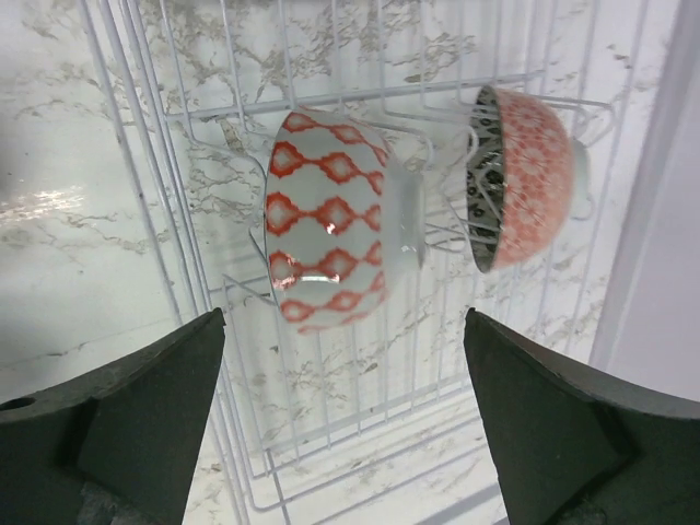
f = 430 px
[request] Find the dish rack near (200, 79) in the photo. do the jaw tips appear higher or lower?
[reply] lower
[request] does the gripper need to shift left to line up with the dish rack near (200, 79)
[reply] yes
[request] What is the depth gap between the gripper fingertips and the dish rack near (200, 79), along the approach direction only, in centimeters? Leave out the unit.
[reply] 16.1
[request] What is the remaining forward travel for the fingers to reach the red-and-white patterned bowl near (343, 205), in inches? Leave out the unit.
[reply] 2.1
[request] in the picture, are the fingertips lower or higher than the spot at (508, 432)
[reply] higher
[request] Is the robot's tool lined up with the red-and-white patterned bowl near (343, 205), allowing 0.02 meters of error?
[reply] yes
